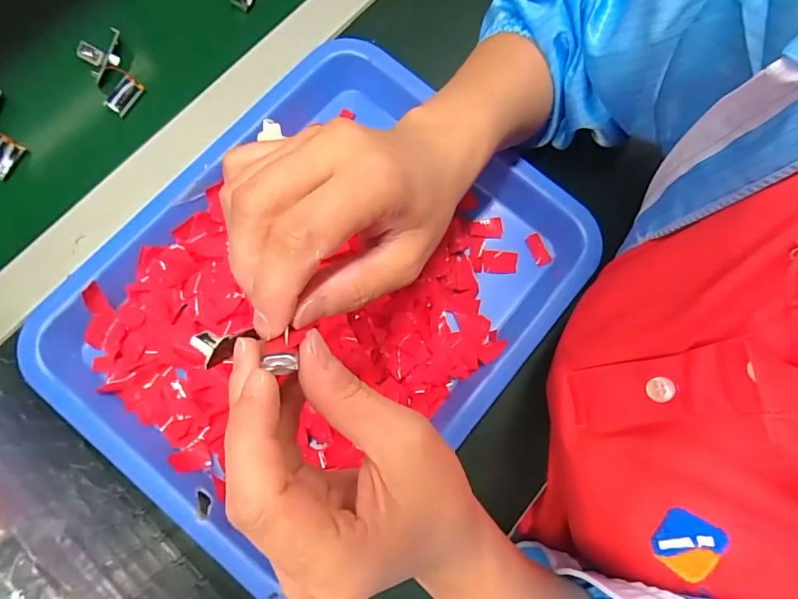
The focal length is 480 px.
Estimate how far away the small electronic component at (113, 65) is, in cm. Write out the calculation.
Opposite edges: (86, 41), (121, 117)
True size ≈ 6.7 cm
Size in the image = √((121 − 86)² + (117 − 41)²) = 84 px
Distance from the camera = focal length × true size ÷ size in the image = 480 × 6.7 ÷ 84 = 38.3 cm
